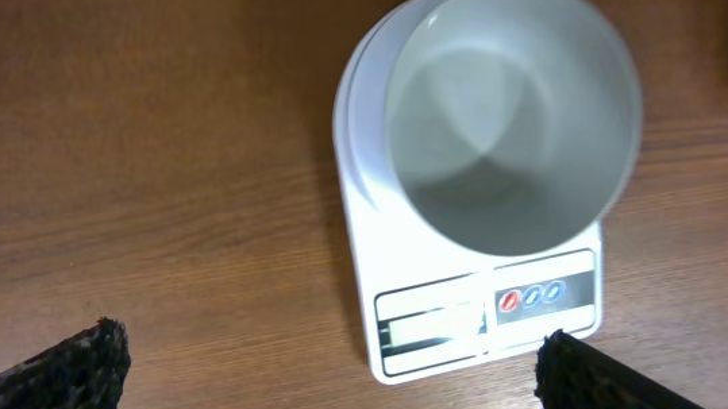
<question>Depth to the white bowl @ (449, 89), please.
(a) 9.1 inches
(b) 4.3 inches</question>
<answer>a</answer>
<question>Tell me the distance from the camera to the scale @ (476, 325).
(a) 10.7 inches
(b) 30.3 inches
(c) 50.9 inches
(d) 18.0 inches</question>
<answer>a</answer>
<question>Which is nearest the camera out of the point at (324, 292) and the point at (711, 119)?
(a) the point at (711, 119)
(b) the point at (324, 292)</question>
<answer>b</answer>
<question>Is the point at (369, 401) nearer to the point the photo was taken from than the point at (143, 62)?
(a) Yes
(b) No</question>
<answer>b</answer>
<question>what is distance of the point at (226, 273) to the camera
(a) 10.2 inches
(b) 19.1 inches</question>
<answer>a</answer>
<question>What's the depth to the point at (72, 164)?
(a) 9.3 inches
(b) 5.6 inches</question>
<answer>a</answer>
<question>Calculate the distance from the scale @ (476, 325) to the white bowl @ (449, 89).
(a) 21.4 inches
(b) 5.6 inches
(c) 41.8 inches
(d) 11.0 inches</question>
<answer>b</answer>
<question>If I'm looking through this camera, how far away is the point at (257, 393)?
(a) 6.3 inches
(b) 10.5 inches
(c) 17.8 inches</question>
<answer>b</answer>
